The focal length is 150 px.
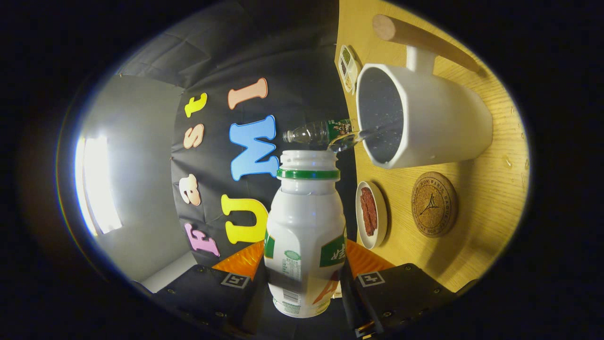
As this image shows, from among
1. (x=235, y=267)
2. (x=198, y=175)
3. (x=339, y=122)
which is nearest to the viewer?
(x=235, y=267)

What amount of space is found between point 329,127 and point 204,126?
889mm

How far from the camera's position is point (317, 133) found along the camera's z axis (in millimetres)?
359

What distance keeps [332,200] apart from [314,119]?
71.5 centimetres

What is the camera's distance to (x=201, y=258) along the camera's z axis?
0.894m

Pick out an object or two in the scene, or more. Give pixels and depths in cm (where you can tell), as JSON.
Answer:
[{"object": "cup", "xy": [415, 115]}, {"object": "bottle", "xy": [305, 236], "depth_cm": 8.3}]

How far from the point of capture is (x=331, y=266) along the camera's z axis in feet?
0.283

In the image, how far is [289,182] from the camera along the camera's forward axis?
0.091 meters

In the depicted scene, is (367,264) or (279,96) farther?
(279,96)

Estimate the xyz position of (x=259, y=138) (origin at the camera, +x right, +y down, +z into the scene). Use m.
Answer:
(-0.250, -0.232, 0.777)

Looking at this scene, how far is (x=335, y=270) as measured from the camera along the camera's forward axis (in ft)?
0.289

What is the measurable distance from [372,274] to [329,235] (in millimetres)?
39

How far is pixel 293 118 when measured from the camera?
0.736 m

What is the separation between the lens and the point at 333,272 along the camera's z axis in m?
0.088

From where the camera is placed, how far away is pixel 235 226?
2.691 ft

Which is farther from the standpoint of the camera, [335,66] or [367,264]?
[335,66]

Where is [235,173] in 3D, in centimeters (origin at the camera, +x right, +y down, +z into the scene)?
(-40.1, -1.7, 81.2)

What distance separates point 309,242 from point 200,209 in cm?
110.4
